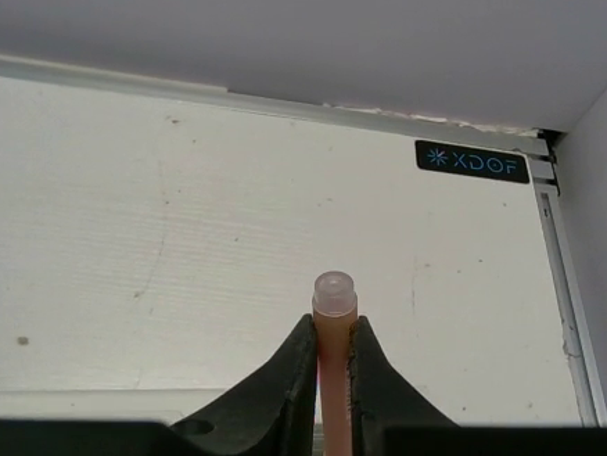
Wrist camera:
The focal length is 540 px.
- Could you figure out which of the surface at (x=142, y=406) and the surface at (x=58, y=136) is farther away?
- The surface at (x=58, y=136).
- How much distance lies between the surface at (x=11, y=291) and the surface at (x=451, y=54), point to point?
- 388 millimetres.
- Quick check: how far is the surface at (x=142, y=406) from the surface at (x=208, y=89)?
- 288 millimetres.
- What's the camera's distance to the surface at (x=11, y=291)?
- 372 millimetres.
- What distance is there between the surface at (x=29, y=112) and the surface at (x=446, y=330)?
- 364 millimetres.
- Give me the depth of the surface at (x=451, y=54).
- 476 millimetres.
